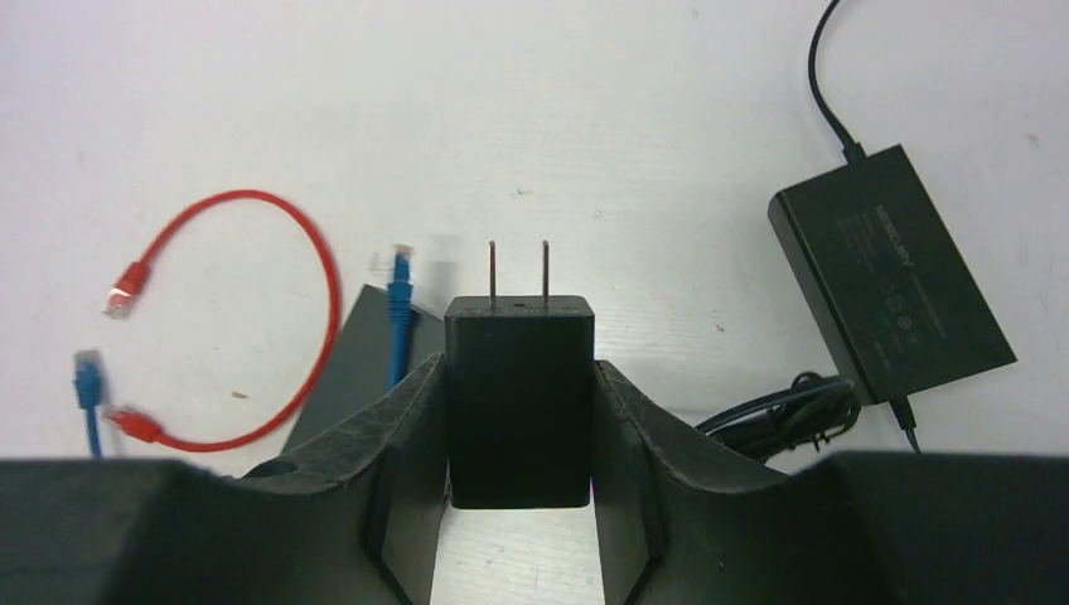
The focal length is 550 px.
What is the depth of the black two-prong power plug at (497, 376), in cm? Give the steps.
Actual span ≈ 3.5 cm
Endpoints: (445, 377), (593, 375)
Apparent span = √((593 − 445)² + (377 − 375)²) = 148 px
Distance from the camera = focal length × actual span ÷ apparent span = 550 × 3.5 ÷ 148 = 13.0 cm
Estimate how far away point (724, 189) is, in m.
0.297
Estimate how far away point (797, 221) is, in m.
0.251
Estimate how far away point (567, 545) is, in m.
0.291
